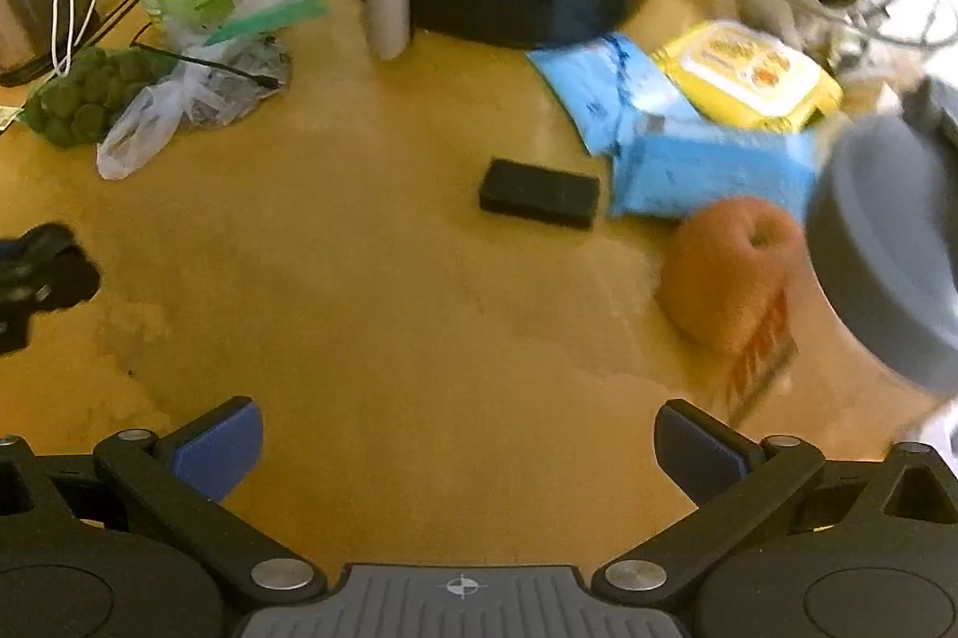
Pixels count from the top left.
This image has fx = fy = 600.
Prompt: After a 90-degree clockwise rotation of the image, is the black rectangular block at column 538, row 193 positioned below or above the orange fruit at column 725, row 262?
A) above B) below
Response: A

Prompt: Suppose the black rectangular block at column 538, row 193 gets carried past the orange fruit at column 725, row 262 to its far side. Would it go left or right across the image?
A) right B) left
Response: A

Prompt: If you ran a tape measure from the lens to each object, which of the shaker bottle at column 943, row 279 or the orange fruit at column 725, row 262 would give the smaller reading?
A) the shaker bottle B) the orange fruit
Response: A

